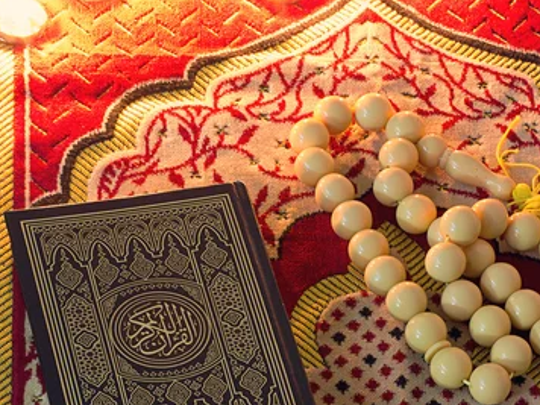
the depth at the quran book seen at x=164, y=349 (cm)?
117.1 centimetres

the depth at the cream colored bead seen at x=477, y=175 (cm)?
125.8 centimetres

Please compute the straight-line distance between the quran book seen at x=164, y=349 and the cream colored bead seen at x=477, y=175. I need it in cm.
22.7 centimetres

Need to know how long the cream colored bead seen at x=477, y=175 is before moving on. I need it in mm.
46 millimetres

